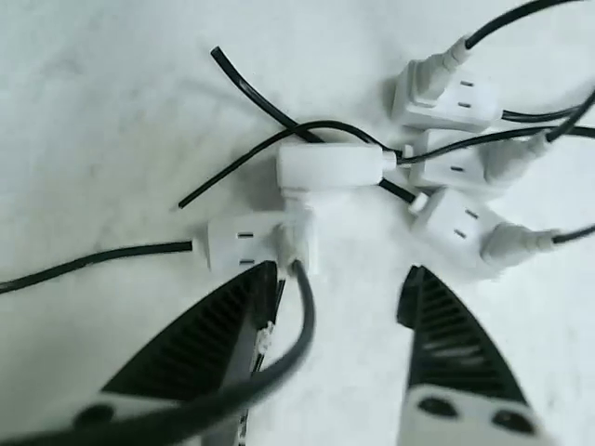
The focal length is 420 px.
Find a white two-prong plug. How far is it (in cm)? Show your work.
Pixel: (437, 95)
Endpoints: (394, 119), (483, 79)
Apparent size = sqrt((483 - 394)^2 + (119 - 79)^2) = 98 px
Physical size ≈ 4.9 cm
Depth = focal length * physical size / apparent size = 420 * 4.9 / 98 = 21.0 cm
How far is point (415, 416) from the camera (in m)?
0.074
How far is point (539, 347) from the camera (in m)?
0.215
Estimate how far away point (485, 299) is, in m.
0.217
